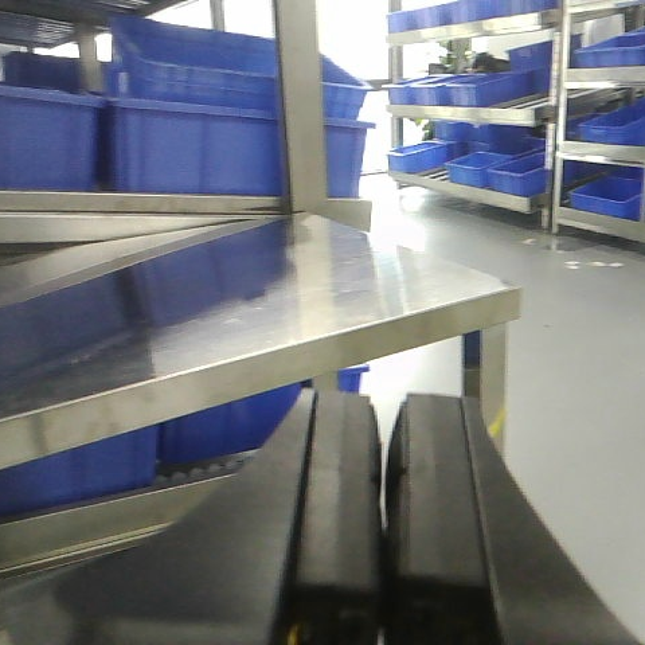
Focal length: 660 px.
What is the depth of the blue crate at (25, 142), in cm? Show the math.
Real span ≈ 14.2 cm
Opposite edges: (24, 188), (27, 88)
Span in the image = √((27 - 24)² + (188 - 88)²) = 100 px
Distance from the camera = focal length × real span / span in the image = 660 × 14.2 / 100 = 93.7 cm
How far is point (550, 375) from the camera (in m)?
2.129
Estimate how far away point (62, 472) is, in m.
0.959
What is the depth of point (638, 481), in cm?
158.1
